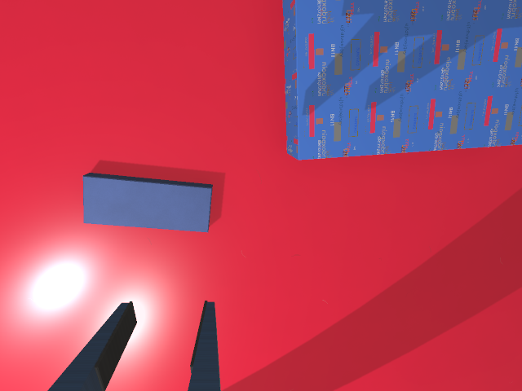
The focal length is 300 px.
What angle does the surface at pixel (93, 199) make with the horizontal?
about 0 degrees
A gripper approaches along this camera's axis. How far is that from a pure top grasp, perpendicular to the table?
about 16 degrees
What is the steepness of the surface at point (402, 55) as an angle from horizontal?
about 0 degrees
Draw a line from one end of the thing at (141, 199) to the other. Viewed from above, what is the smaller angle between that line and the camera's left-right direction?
about 7 degrees
